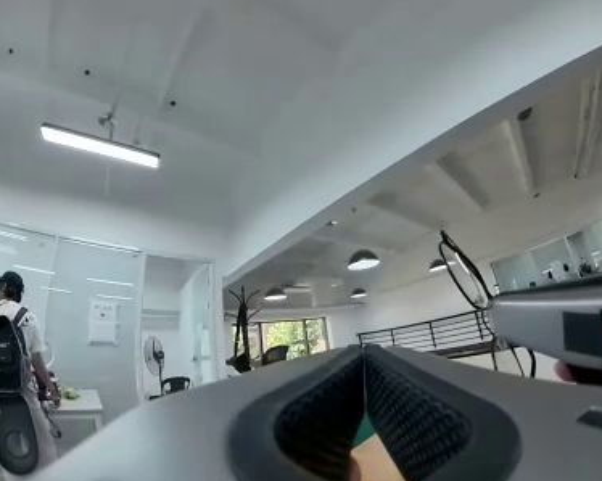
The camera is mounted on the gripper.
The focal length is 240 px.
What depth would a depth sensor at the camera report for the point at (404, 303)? 21.7 feet
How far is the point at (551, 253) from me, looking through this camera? 13.3 feet
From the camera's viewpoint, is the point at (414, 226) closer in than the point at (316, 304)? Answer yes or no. yes
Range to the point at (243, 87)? 8.0 feet
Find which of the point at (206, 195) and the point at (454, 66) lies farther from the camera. the point at (206, 195)
